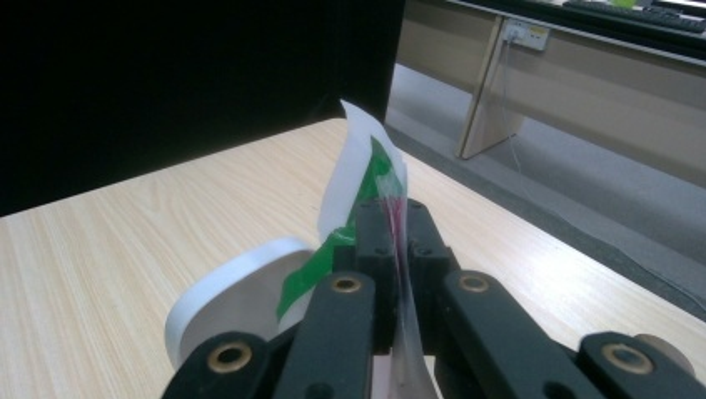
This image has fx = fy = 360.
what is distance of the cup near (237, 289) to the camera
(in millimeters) Roughly 137 millimeters
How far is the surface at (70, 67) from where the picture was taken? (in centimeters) Roughly 79.0 centimeters
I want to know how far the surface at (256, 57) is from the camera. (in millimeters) Roughly 1134 millimeters
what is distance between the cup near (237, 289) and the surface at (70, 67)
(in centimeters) Roughly 92.9 centimeters
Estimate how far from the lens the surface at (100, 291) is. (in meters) Roughly 0.330 meters
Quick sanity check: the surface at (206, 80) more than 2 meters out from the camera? No
